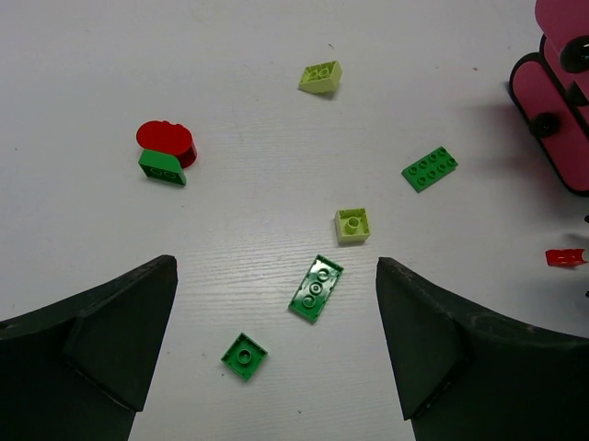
- The arm sets a ruler down so it separates the red round brick at pixel <162, 137> from the green brick at pixel <319, 280>. Which side of the ruler is the red round brick at pixel <162, 137> on in the image, left or right?
- Left.
- Would moving the red round brick at pixel <162, 137> leftward in the camera view bring it horizontally closer to the green brick at pixel <319, 280>?
- No.
